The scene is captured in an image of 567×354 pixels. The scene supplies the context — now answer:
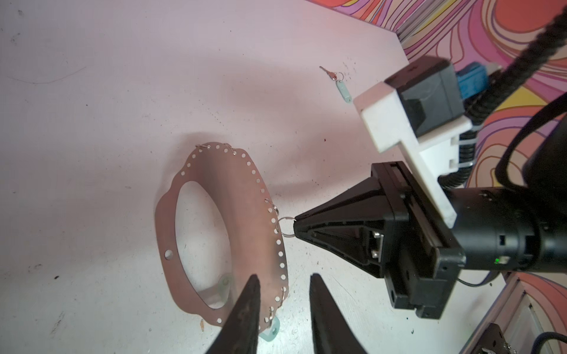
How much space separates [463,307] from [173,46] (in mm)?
643

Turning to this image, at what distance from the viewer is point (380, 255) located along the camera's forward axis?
152 mm

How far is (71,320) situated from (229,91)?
268 mm

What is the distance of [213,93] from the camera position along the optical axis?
27.0cm

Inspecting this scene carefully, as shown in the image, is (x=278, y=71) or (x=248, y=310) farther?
(x=278, y=71)

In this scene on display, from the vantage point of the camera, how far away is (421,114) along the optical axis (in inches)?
4.04

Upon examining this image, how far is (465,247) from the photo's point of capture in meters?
0.129

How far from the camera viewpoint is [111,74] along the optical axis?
8.63 inches

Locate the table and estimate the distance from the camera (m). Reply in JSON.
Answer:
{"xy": [91, 107], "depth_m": 0.203}

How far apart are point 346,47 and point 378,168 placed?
400 millimetres

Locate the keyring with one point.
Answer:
(288,218)

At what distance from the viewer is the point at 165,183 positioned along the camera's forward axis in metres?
0.213

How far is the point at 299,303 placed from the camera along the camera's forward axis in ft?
0.787

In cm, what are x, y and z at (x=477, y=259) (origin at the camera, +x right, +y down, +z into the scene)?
(12.8, 5.3, 13.1)

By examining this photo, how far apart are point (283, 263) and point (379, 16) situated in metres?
0.717

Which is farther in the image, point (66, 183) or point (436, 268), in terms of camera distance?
point (66, 183)

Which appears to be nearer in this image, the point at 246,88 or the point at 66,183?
the point at 66,183

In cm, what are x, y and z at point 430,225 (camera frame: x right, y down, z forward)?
(9.3, 3.1, 12.7)

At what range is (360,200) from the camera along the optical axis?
16.0cm
